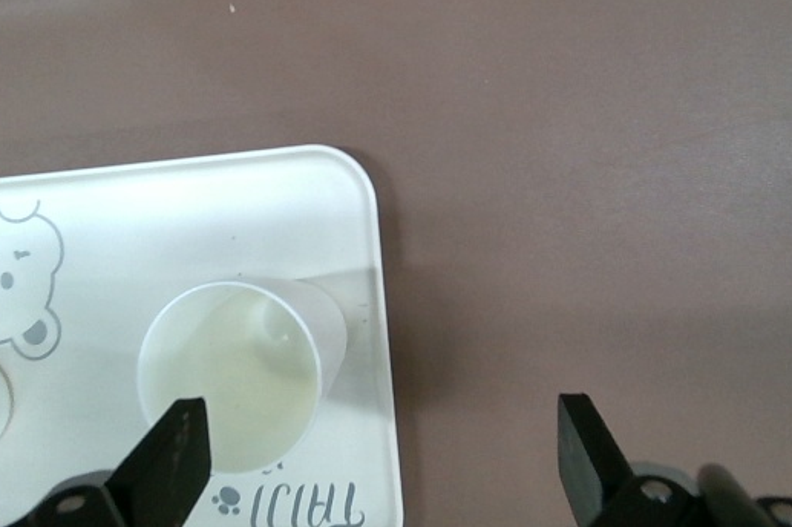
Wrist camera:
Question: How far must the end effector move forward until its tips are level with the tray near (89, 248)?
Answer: Along the tool axis, the tray near (89, 248) sits beyond the tool tip by 17.2 cm.

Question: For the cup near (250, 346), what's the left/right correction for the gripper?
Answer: Lining my fingers up with the cup near (250, 346) takes a sideways move of 8.0 cm left.

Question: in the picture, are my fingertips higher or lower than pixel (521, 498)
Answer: The fingertips are higher in the picture.

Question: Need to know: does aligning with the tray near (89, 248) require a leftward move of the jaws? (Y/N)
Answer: Y.

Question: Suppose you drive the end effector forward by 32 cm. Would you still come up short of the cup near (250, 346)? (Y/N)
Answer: N.

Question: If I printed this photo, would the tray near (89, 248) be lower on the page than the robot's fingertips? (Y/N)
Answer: N.

